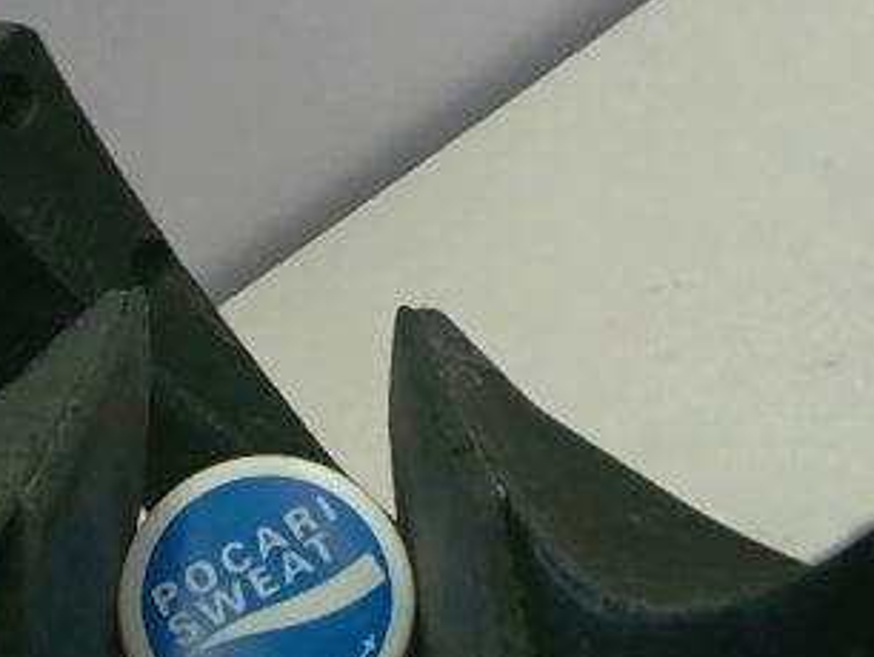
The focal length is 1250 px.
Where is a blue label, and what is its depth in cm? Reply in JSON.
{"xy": [264, 572], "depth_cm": 12.1}
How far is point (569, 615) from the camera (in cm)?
6.3
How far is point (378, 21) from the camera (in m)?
0.77
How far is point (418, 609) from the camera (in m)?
0.12
